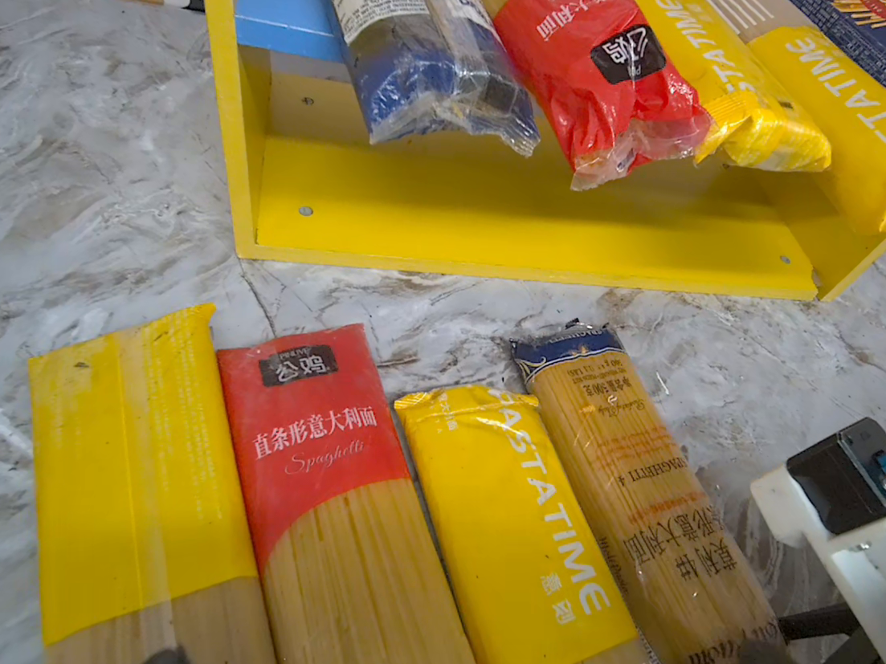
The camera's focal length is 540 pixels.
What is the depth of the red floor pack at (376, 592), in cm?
22.8
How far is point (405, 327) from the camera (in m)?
0.362
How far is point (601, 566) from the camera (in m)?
0.279
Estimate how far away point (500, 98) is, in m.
0.233
